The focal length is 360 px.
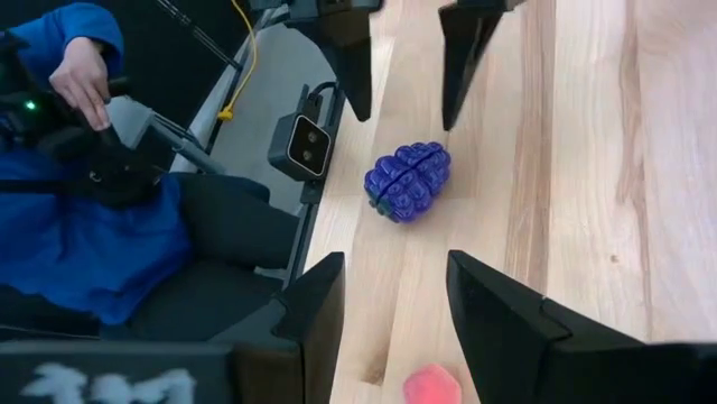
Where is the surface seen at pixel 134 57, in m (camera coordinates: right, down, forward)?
(-1.253, -0.811, 1.992)

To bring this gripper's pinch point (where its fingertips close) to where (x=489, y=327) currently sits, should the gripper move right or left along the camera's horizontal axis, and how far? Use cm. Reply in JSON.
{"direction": "right", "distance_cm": 1.7}

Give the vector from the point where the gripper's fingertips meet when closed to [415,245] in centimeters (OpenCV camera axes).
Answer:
(2.9, 1.1, 15.4)

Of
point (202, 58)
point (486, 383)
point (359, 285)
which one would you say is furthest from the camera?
point (202, 58)

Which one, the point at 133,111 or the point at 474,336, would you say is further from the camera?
the point at 133,111

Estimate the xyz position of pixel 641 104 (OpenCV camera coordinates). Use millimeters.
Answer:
(170, -60, 216)

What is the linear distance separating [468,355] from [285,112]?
6.288 feet

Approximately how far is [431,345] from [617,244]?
122mm

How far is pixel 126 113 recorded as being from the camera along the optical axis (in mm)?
823

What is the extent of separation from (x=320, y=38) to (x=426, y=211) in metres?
0.130

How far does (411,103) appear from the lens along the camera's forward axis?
1.029 feet

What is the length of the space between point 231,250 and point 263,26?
2.145 m

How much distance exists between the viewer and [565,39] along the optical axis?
0.847ft

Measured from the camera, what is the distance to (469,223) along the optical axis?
9.71 inches

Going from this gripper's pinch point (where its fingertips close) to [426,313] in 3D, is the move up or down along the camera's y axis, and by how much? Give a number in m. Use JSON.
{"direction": "down", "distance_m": 0.054}

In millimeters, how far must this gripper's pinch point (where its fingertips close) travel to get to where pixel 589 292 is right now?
147

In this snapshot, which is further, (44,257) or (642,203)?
(44,257)

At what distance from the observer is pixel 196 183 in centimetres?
82.0

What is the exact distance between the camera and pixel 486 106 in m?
0.274

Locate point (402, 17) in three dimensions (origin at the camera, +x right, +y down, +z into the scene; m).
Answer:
(0.043, -0.188, 0.363)

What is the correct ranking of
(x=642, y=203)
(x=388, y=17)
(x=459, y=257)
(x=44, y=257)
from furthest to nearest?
(x=44, y=257) > (x=388, y=17) > (x=642, y=203) > (x=459, y=257)

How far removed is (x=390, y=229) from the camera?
0.279 metres

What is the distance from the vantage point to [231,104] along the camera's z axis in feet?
7.385

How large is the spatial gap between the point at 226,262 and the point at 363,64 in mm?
685

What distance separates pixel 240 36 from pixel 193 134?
0.755 meters

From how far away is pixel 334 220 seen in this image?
312 millimetres

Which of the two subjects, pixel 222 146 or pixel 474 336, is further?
pixel 222 146
